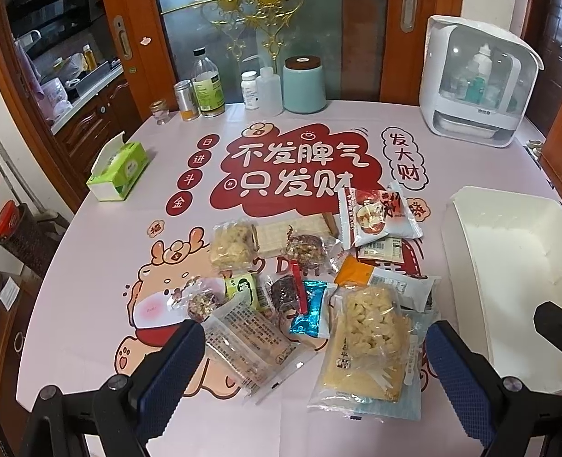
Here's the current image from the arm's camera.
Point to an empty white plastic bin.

(512, 274)

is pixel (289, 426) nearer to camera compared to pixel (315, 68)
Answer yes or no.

Yes.

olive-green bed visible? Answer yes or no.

No.

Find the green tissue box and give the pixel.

(118, 170)

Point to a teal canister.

(305, 85)

